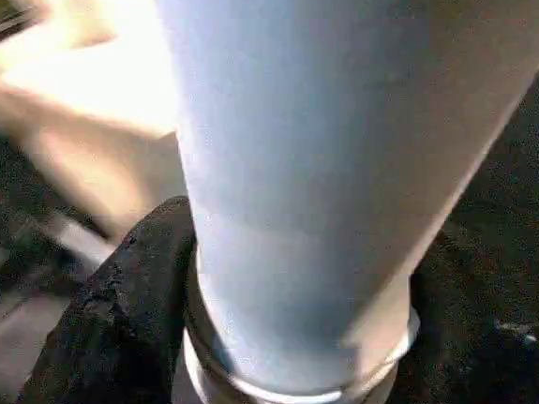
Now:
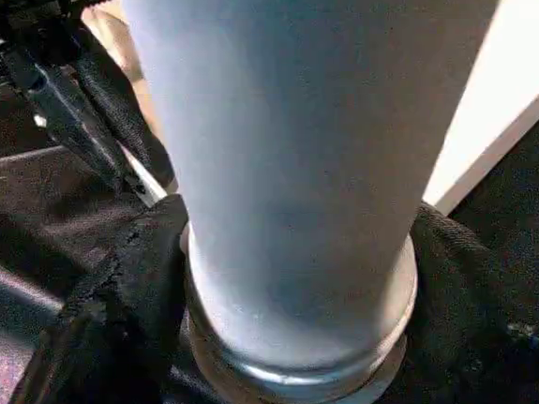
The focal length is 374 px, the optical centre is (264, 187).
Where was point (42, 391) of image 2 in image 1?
on the gripper
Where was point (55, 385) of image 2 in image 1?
on the gripper
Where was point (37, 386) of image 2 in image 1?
on the gripper
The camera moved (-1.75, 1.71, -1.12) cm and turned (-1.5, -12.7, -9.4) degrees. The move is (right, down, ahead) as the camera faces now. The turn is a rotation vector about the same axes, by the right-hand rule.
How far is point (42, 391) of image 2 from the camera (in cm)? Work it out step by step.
Same point in image 1: it moves with the camera, so can't triangulate
Depth ≈ 5.6 cm
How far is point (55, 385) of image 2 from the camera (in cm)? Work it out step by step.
Same point in image 1: it moves with the camera, so can't triangulate
Depth ≈ 5.6 cm
